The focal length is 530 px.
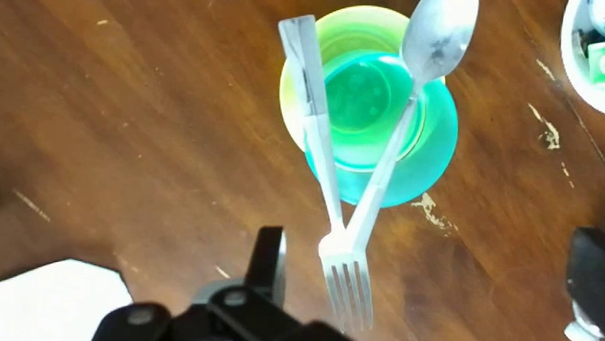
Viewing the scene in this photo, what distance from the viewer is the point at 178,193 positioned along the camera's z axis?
0.447 meters

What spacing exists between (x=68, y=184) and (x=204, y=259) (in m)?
0.126

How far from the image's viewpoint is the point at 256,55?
418 millimetres

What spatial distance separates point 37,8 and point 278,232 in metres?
0.343

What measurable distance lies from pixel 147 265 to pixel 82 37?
19.4cm

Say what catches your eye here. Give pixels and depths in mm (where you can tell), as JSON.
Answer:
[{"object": "fork", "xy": [347, 278]}, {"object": "spoon", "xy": [441, 26]}, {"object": "paper", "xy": [46, 327], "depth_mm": 474}]

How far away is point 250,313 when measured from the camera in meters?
0.110

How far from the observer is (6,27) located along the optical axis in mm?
405

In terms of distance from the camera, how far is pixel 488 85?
43.2 cm

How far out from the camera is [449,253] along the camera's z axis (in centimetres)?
47.6

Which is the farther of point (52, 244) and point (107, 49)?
point (52, 244)

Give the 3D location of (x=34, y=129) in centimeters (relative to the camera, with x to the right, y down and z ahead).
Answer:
(-21.0, -3.2, 42.7)

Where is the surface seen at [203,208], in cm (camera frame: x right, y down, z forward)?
(-8.3, 3.3, 45.1)

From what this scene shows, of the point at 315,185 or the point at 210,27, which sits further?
the point at 315,185

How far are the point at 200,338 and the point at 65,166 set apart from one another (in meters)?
0.368

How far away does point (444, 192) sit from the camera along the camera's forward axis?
45.8 centimetres

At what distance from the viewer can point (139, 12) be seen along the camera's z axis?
40.5 centimetres

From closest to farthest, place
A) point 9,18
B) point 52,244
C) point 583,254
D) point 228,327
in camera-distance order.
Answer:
point 228,327 → point 583,254 → point 9,18 → point 52,244
